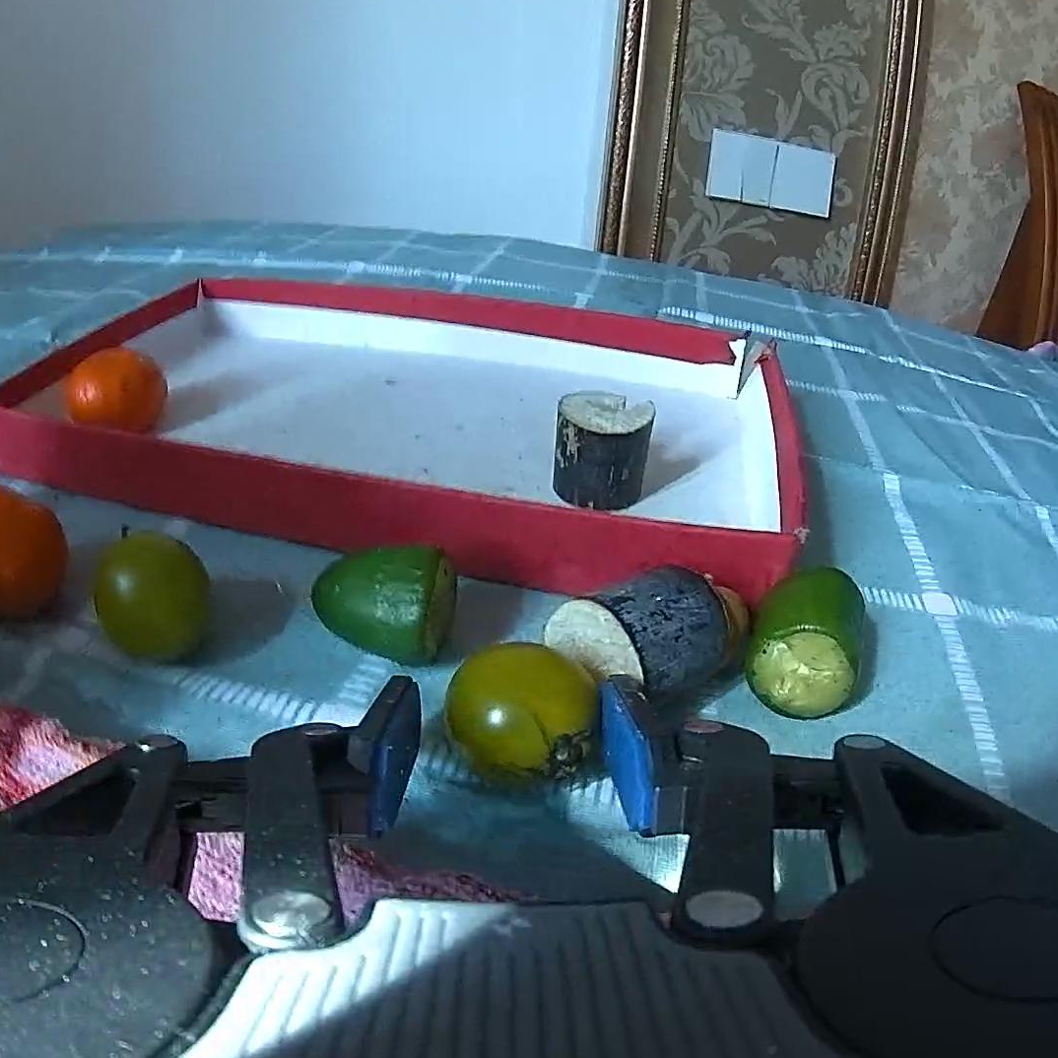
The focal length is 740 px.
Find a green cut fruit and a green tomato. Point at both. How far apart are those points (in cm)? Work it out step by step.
Green cut fruit: at (387, 602), depth ≈ 18.2 cm
Green tomato: at (152, 584), depth ≈ 17.3 cm
Difference across the image ≈ 6.1 cm
Depth difference = 18.2 - 17.3 = 0.9 cm
Straight-line distance = √(difference across the image² + depth difference²) = √(6.1² + 0.9²) = 6.2 cm
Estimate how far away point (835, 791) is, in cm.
8.3
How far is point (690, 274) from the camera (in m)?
0.622
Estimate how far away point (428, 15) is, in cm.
77.5
